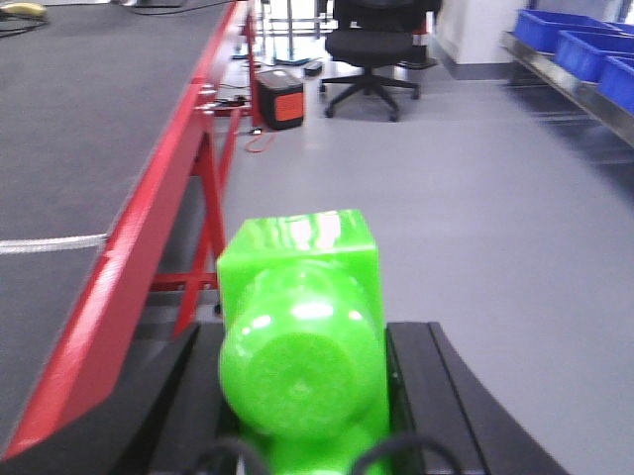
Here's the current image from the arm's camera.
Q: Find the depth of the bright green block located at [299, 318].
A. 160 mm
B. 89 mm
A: B
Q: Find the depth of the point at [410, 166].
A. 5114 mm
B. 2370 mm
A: B
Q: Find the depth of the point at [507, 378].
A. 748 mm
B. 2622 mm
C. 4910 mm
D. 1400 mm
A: D
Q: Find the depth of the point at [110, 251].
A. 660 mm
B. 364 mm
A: A
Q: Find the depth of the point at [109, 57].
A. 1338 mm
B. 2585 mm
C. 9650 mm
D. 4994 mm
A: A
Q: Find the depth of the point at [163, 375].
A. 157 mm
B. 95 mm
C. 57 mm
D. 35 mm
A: B
